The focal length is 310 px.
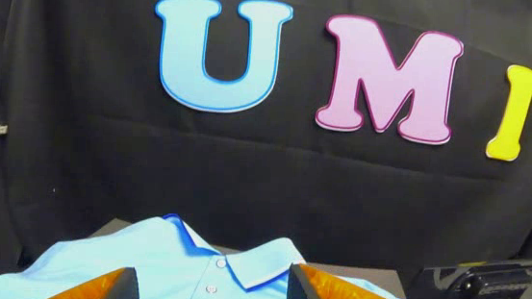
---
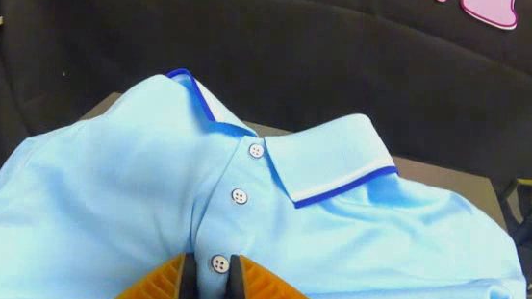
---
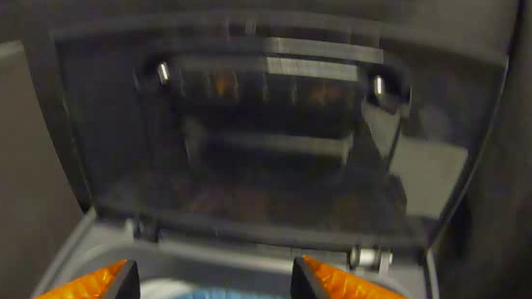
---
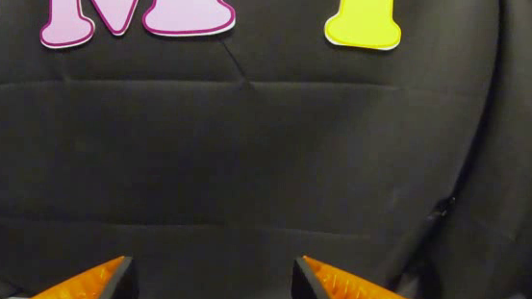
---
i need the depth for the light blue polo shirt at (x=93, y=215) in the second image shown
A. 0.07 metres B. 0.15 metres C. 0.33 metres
B
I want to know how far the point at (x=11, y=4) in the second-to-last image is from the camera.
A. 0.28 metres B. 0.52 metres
B
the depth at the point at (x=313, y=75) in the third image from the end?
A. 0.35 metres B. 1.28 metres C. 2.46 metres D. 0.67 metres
D
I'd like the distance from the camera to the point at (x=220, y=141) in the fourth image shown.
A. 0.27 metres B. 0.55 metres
B
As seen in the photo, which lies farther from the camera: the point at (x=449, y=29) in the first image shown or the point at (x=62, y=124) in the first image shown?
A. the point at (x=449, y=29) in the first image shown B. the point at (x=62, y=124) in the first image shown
B
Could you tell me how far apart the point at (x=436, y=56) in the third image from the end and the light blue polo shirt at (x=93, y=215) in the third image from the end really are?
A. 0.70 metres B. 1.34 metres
A
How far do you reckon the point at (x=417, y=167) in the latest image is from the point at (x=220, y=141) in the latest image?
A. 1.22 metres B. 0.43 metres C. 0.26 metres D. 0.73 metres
B
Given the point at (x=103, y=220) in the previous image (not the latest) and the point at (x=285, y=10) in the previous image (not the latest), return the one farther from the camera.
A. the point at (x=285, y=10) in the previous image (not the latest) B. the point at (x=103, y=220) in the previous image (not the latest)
A
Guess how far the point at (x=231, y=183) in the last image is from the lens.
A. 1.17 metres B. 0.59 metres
B
